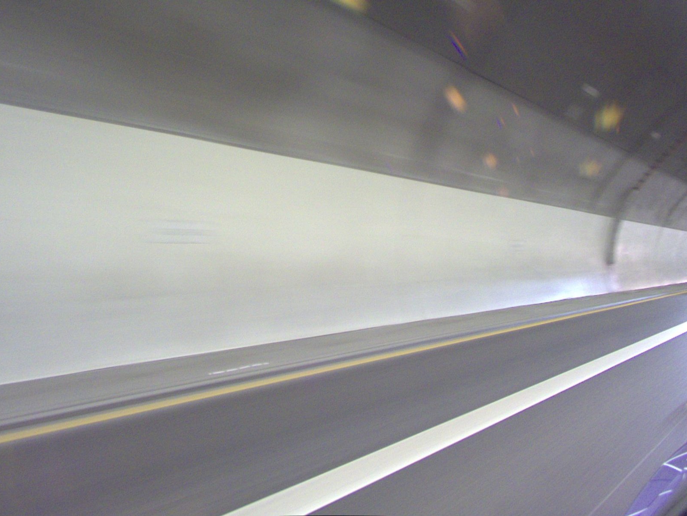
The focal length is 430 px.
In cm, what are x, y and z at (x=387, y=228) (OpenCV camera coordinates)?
(91, -61, 901)

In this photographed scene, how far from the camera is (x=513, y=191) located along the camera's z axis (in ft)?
39.1

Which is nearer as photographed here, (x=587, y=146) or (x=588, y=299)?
(x=587, y=146)

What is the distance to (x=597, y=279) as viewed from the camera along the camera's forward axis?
1662cm

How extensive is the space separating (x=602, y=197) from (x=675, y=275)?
40.1ft

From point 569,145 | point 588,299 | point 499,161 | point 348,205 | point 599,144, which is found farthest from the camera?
point 588,299

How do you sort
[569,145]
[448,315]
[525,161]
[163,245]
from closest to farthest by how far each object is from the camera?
[163,245] → [448,315] → [525,161] → [569,145]

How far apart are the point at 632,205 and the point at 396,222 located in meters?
14.3

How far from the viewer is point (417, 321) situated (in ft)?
29.8

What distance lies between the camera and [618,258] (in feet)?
59.3

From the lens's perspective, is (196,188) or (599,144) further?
(599,144)

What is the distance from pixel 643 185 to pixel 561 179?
23.8 ft

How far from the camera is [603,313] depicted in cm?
1105

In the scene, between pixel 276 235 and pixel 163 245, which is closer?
pixel 163 245

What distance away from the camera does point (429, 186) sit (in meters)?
9.55

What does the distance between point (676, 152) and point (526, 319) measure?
42.8 ft

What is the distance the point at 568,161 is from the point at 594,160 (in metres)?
1.56

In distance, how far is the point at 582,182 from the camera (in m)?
14.2

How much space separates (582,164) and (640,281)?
9.55 m

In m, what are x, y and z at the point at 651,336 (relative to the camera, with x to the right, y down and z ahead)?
(5.65, 1.40, 8.00)

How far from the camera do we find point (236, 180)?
6572 mm

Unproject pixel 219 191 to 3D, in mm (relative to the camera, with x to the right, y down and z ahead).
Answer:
(-1891, -975, 6415)

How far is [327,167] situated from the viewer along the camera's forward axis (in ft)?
24.9
